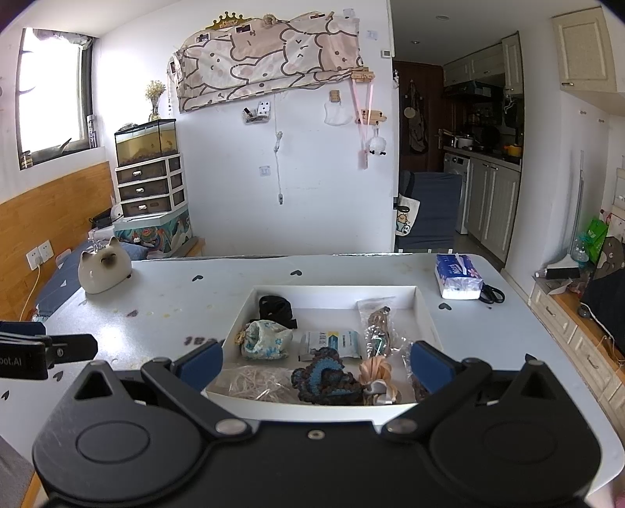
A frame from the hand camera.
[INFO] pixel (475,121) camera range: 277.2 cm
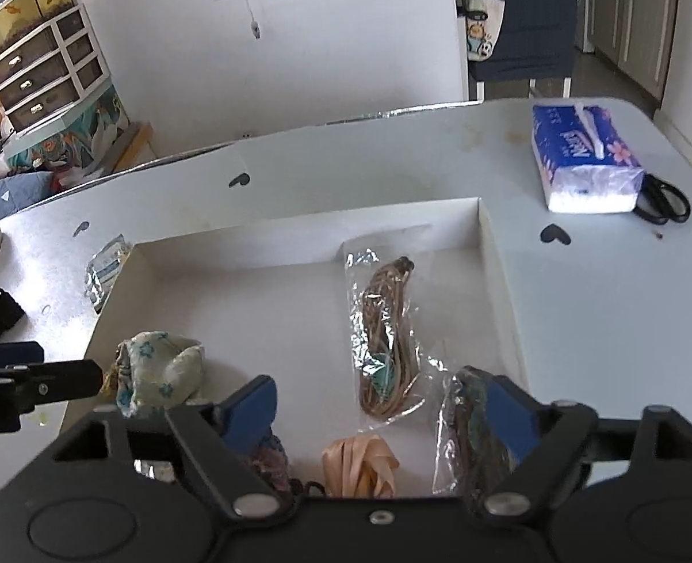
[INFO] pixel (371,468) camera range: 21.4 cm
